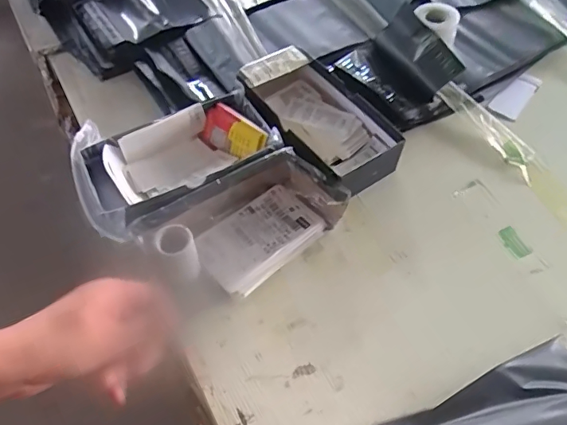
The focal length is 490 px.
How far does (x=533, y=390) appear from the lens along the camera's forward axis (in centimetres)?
44.4

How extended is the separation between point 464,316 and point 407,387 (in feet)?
0.35

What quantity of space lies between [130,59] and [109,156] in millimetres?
229

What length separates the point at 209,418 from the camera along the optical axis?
1.537 feet

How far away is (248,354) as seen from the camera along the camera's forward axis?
1.634 ft

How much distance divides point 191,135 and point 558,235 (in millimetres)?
463

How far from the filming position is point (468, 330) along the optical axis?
51.3cm

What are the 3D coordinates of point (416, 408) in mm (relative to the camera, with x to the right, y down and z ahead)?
(124, 184, 461)

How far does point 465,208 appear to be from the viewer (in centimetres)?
60.3

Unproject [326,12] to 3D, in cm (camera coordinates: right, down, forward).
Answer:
(7.1, -32.7, 80.3)

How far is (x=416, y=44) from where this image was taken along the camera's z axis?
27.44 inches

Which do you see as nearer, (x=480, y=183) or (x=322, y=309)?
(x=322, y=309)

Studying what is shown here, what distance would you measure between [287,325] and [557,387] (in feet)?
0.84

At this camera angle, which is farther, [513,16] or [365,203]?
[513,16]

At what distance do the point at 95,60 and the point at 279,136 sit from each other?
1.202 feet

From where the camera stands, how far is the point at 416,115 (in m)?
0.67

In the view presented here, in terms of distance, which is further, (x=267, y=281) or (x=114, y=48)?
(x=114, y=48)

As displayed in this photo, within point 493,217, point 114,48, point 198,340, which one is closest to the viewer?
point 198,340

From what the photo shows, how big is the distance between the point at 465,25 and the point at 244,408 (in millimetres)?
661

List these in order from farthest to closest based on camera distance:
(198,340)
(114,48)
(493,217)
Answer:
(114,48), (493,217), (198,340)

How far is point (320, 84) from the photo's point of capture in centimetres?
66.1

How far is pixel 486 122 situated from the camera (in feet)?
2.20

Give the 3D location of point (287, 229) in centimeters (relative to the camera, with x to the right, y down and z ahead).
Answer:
(0.5, 2.0, 57.6)
